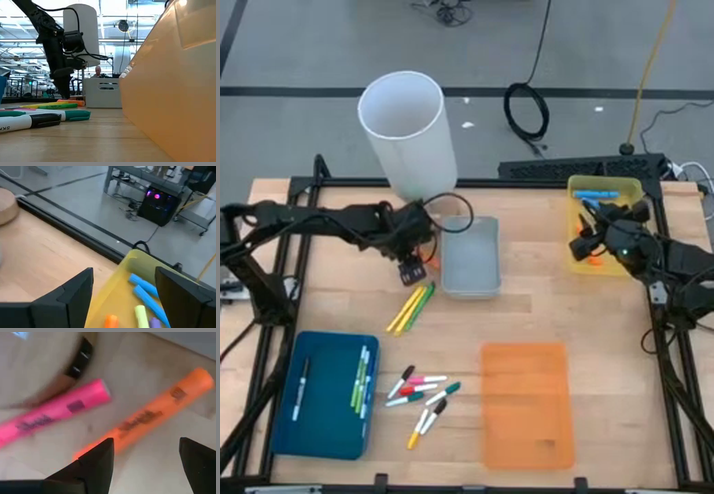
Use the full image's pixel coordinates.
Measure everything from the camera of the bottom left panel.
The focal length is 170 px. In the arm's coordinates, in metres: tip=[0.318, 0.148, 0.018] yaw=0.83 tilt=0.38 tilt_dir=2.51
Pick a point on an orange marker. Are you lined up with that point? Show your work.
Orange marker: pixel (144, 418)
Spot straight below the gripper: (144, 439)
Gap right in the picture ≈ -0.001 m
Gap up in the picture ≈ 0.017 m
Picture right, in the arm's axes = (cos(yaw), sin(yaw)) = (cos(0.83), sin(0.83)) = (0.675, 0.738)
Picture up, in the arm's axes = (-sin(yaw), cos(yaw)) = (-0.738, 0.675)
Move = gap right × picture right + gap up × picture up = -0.001 × (0.675, 0.738) + 0.017 × (-0.738, 0.675) = (-0.013, 0.011) m
New position = tip + move = (0.318, 0.148) + (-0.013, 0.011) = (0.305, 0.159) m
Length of the move = √((-0.013)² + 0.011²) = 0.017 m
Lined up (within 0.02 m)? 0.017 < 0.02, so yes
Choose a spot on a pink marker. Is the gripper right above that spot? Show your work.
Pink marker: pixel (39, 423)
Spot straight below the gripper: (144, 439)
Gap right in the picture ≈ -0.083 m
Gap up in the picture ≈ 0.014 m
Picture right, in the arm's axes = (cos(yaw), sin(yaw)) = (cos(0.83), sin(0.83)) = (0.675, 0.738)
Picture up, in the arm's axes = (-sin(yaw), cos(yaw)) = (-0.738, 0.675)
Move = gap right × picture right + gap up × picture up = -0.083 × (0.675, 0.738) + 0.014 × (-0.738, 0.675) = (-0.066, -0.052) m
New position = tip + move = (0.318, 0.148) + (-0.066, -0.052) = (0.252, 0.096) m
Length of the move = √((-0.066)² + (-0.052)²) = 0.084 m
Lined up (within 0.02 m)? 0.084 ≥ 0.02, so no
